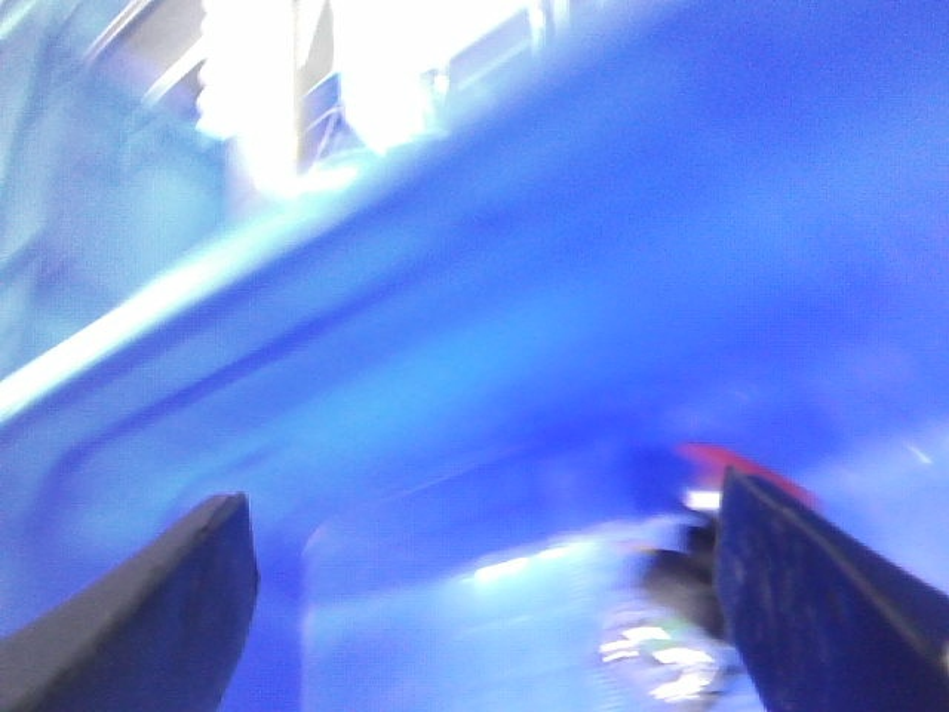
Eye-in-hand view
How far is the fingertip position from the blue box located at <490, 328>, in m? -> Distance from the fingertips to the blue box located at <490, 328>: 0.119 m.
